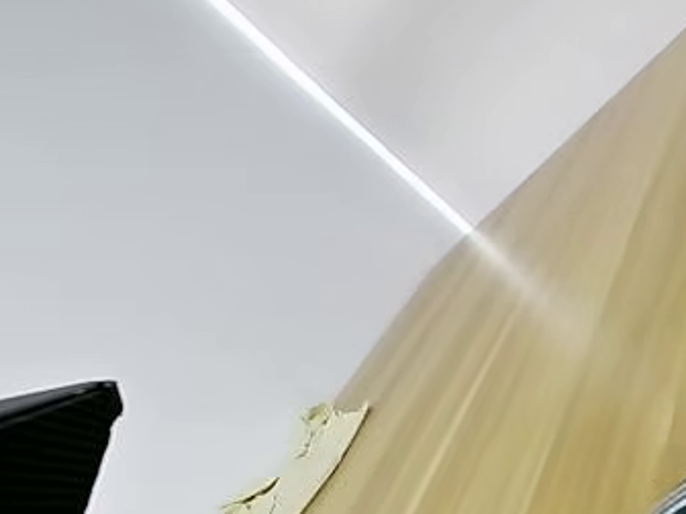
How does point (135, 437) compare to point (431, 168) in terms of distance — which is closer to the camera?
point (135, 437)

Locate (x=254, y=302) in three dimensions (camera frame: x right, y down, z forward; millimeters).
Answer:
(-115, 61, 814)

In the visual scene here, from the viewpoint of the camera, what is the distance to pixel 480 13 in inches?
32.54

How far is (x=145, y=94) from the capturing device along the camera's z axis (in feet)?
2.898

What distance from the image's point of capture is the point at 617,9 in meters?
0.736

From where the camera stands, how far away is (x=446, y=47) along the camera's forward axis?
875 millimetres

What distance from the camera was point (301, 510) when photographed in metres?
0.569

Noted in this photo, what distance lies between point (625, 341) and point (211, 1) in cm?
88.5

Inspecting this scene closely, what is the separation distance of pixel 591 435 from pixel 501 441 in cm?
7.9

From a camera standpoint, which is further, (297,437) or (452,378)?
(297,437)

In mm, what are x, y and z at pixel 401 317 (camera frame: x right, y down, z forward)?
(83, 86, 868)

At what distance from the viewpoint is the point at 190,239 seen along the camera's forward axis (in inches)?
32.21

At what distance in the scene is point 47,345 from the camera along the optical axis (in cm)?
69.1

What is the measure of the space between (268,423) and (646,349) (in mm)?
551

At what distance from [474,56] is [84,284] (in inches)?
22.70

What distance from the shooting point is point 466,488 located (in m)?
0.330

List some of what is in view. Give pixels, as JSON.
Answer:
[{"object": "small yellowish scrap", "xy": [280, 492]}]

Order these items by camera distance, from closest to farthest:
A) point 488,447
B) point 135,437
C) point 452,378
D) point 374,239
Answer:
1. point 488,447
2. point 452,378
3. point 135,437
4. point 374,239
